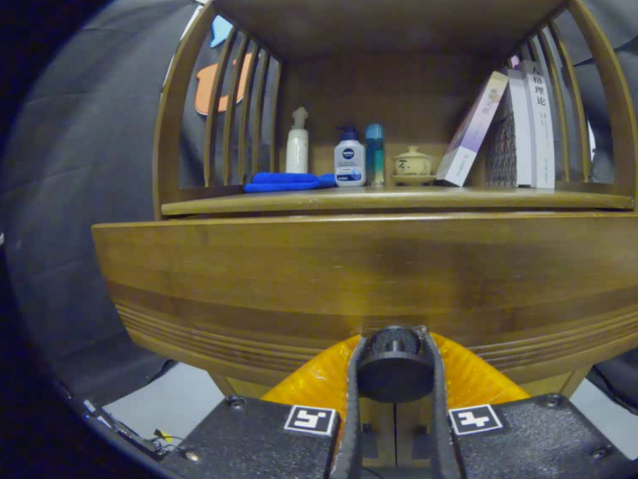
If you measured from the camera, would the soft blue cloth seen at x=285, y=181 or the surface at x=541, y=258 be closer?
The surface at x=541, y=258.
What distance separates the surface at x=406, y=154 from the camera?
~457 millimeters.
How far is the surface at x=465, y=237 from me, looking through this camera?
~125 millimeters.
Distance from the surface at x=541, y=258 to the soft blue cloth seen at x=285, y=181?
~409 millimeters.
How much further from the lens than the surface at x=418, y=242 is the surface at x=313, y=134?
~433 millimeters.
